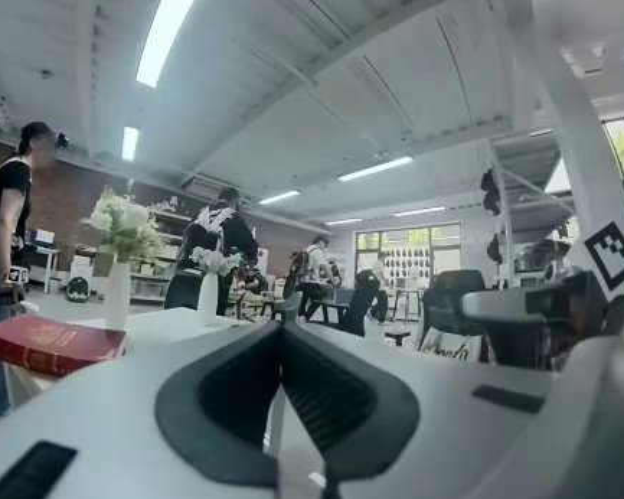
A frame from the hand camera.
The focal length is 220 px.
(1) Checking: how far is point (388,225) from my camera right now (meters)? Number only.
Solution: 5.517
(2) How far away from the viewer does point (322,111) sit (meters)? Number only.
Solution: 2.323
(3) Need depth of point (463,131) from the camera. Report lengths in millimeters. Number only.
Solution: 2467
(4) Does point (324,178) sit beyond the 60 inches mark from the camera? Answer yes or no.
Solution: yes
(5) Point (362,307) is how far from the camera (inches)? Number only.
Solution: 83.5
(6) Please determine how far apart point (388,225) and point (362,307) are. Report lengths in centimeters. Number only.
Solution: 387.4
